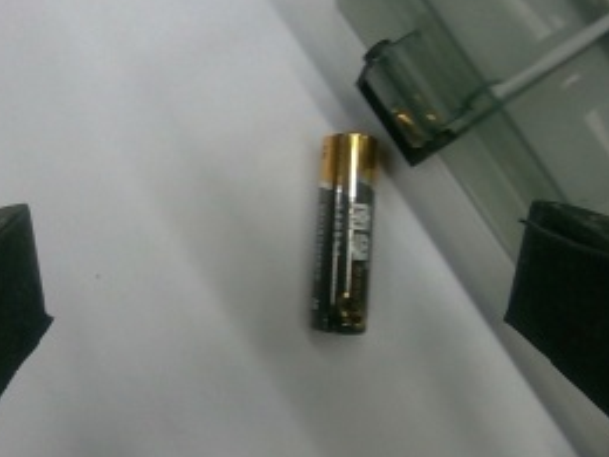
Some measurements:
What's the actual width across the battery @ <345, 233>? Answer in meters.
Maybe 0.013 m.
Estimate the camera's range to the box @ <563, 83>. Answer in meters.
It's roughly 0.133 m from the lens.
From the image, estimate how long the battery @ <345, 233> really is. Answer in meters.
Estimated 0.048 m.
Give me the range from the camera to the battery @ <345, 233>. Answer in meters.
0.123 m.
